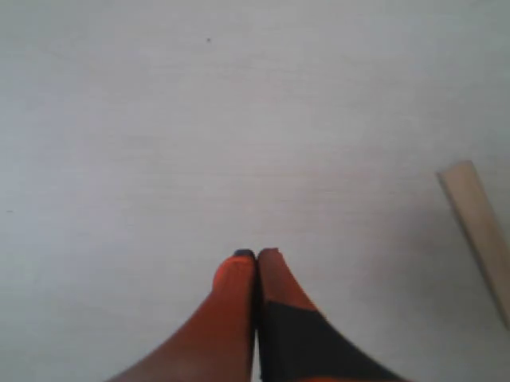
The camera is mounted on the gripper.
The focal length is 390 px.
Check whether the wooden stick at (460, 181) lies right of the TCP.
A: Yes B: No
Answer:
A
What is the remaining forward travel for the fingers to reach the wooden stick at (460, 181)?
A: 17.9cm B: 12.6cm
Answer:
B
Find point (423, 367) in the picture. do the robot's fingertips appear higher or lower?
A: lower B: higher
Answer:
B
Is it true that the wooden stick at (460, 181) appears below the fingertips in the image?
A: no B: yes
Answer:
A
